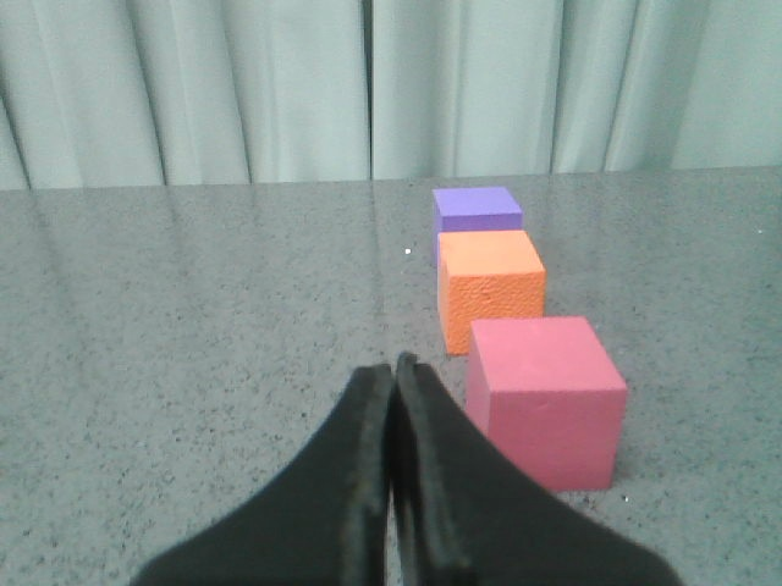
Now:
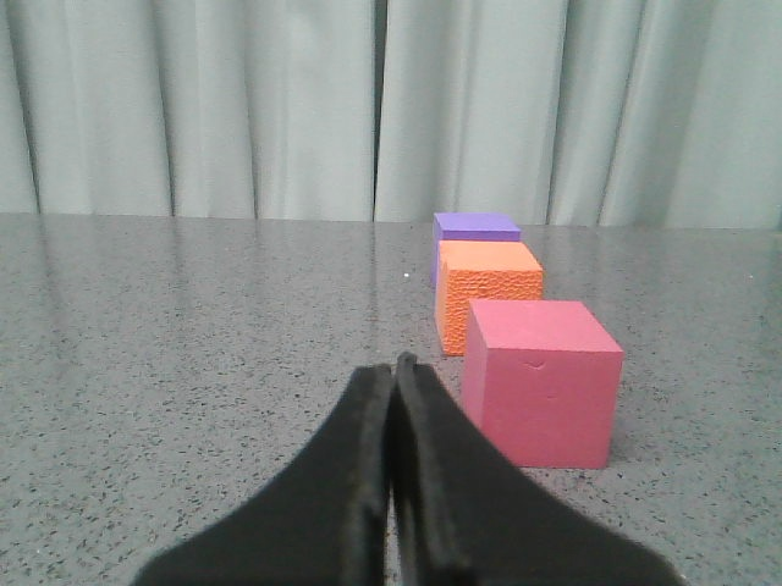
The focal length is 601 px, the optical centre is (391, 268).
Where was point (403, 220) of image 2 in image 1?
[402, 176]
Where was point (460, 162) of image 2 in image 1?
[458, 115]
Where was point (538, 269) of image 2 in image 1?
[540, 269]
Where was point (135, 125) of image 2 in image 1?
[115, 94]
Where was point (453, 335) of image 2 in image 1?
[457, 336]
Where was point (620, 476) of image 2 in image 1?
[623, 498]
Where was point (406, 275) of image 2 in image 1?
[407, 251]
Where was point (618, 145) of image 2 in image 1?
[625, 88]
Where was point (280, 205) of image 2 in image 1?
[274, 166]
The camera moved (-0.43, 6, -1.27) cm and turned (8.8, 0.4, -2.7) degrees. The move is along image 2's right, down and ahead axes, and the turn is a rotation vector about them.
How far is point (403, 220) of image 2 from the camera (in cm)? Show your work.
Match in image 1: (402, 176)
Lens distortion: small
With the camera's turn undone = (402, 176) rotated by (-8.8, -0.4, 2.7) degrees = (400, 270)
Shift in y = 270 - 220 = 50 px
Pixels from centre = 270 - 268 = 2 px
Depth = (focal length * move down - pixels from centre * move ahead) / shift = (601 * 6 - 2 * (-1.27)) / 50 = (3606 - (-2.54)) / 50 = 3608.54 / 50 = 72.2 cm
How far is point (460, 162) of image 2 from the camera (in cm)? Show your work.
Match in image 1: (458, 115)
Lens distortion: small
With the camera's turn undone = (458, 115) rotated by (-8.8, -0.4, 2.7) degrees = (457, 213)
Shift in y = 213 - 162 = 51 px
Pixels from centre = 213 - 268 = -55 px
Depth = (focal length * move down - pixels from centre * move ahead) / shift = (601 * 6 - (-55) * (-1.27)) / 51 = (3606 - 69.85) / 51 = 3536.15 / 51 = 69.3 cm
